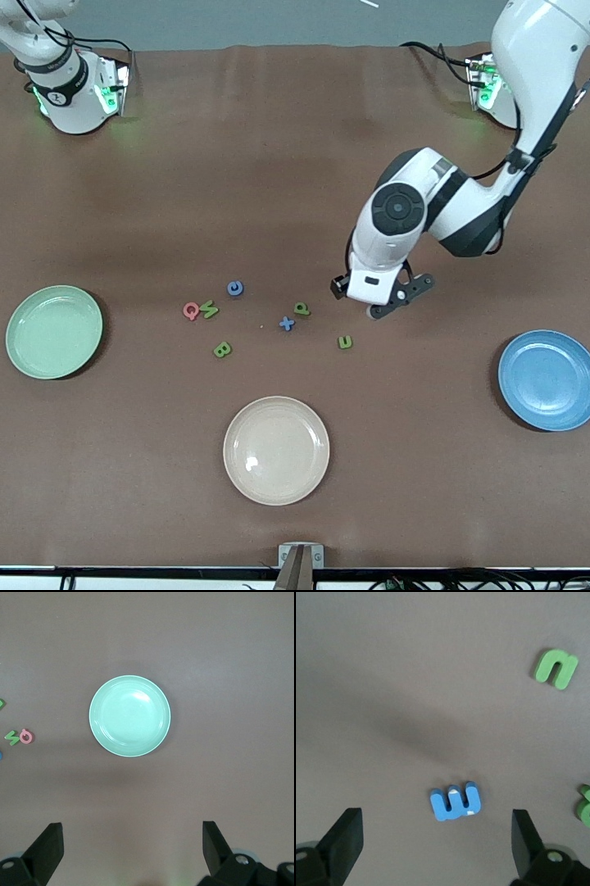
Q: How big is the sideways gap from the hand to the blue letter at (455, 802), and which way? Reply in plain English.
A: Best guess: 0.4 inches right.
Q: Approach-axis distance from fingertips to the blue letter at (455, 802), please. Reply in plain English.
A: Around 2.7 inches forward.
